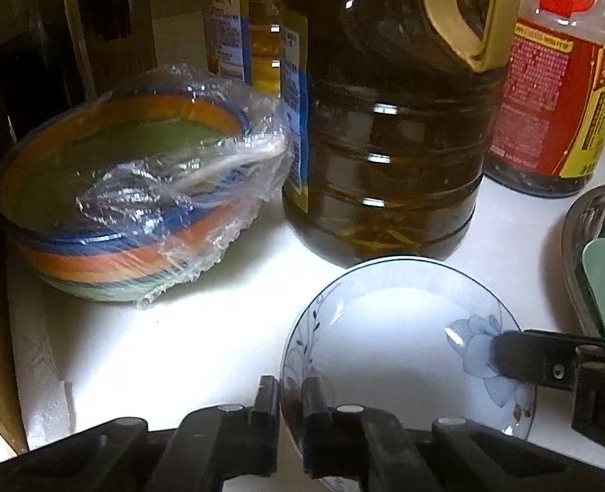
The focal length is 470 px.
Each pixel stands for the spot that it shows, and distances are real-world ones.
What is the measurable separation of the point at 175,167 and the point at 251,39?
0.132m

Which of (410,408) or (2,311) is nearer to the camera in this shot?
(410,408)

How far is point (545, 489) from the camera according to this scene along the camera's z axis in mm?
60

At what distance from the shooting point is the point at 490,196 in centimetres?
29.8

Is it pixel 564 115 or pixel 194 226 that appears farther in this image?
pixel 564 115

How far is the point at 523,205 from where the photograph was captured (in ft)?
0.958

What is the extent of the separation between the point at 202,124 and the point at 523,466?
0.228m

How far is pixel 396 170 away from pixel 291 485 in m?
0.140

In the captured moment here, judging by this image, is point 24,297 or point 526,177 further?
point 526,177

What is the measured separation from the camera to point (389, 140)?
0.636 ft

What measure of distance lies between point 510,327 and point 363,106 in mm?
108

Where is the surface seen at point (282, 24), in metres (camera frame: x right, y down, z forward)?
(-0.008, -0.095, 0.185)

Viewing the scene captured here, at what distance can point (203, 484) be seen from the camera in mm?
67

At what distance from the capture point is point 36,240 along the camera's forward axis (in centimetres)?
17.7

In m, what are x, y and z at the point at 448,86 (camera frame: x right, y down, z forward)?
(0.060, -0.066, 0.178)

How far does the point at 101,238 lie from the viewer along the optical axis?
17.2 centimetres

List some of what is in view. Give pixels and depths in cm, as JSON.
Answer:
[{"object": "red-labelled sauce bottle", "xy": [568, 63], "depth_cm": 22.6}, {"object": "big oil jug", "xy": [386, 113], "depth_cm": 18.5}, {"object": "small white floral plate", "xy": [400, 339], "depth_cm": 18.1}]

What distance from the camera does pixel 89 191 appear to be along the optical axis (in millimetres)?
166
